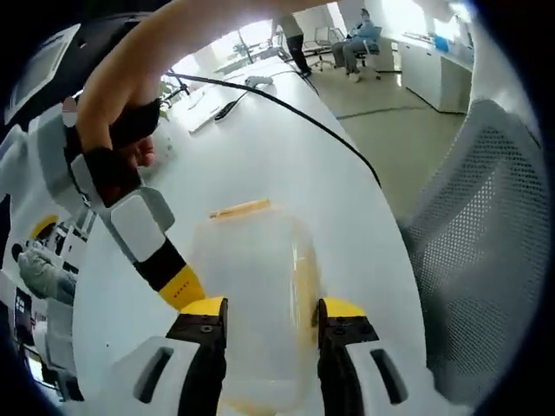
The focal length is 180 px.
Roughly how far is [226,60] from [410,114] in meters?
2.47

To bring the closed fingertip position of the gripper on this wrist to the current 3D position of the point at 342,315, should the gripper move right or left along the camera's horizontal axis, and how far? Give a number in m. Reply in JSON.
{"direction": "right", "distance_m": 0.036}

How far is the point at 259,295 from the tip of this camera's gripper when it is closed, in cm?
7.8

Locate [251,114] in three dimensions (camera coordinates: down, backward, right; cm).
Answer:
(-27.5, -45.1, -6.4)

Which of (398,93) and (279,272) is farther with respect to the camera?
(398,93)

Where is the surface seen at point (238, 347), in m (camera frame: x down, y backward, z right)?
(0.148, -0.162, -0.041)

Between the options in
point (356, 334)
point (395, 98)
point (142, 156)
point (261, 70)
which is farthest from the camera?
point (395, 98)

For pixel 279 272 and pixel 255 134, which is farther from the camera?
pixel 255 134

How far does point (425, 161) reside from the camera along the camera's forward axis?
37.47 inches

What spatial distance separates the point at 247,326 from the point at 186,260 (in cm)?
14.4

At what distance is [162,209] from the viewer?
0.10 m

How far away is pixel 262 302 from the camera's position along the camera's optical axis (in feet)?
0.60

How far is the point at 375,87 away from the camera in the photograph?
163.0 centimetres

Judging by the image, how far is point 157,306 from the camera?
0.741 ft

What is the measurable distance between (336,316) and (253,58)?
2.78 metres

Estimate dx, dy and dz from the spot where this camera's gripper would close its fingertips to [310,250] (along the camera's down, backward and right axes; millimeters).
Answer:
(-10, -74, 42)

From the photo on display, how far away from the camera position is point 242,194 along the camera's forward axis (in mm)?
284

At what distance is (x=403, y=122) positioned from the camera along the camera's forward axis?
3.920 feet

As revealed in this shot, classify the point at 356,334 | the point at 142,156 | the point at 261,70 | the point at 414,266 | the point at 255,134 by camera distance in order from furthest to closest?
the point at 261,70 → the point at 255,134 → the point at 414,266 → the point at 142,156 → the point at 356,334

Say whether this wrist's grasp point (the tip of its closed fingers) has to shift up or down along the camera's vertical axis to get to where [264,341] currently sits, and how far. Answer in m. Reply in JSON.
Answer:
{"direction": "down", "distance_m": 0.083}

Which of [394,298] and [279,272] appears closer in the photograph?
[394,298]

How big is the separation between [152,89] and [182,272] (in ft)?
0.43

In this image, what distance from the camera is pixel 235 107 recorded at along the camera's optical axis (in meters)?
0.54

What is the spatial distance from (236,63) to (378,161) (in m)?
2.12

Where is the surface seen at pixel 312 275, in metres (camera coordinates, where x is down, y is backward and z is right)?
(0.064, -0.183, 0.039)

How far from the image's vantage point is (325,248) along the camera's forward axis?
0.635ft

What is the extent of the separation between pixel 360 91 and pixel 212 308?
2423 mm
